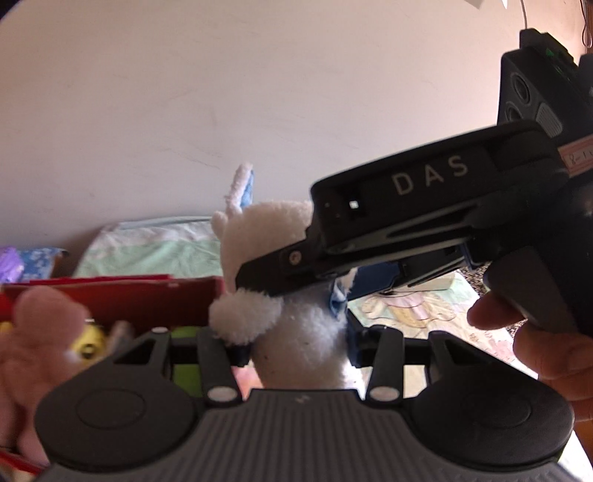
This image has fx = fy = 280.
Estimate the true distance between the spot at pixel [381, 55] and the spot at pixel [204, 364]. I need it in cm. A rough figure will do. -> Looks like 62cm.
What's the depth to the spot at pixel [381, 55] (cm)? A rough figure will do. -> It's 47cm away.
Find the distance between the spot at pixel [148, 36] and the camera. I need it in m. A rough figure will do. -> Depth: 0.33m.
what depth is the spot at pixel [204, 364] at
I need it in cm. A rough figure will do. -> Close to 7cm.
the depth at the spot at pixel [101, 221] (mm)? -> Somewhere near 506mm.
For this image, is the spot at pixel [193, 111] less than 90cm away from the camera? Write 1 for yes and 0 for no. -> 1
